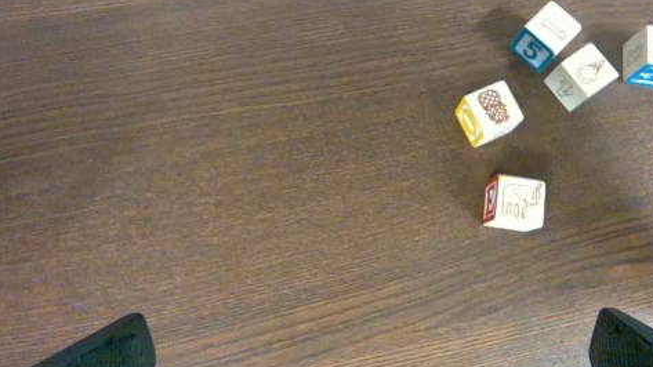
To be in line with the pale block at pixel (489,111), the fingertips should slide 75 millimeters right.
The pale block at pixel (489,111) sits 293 millimeters from the camera.
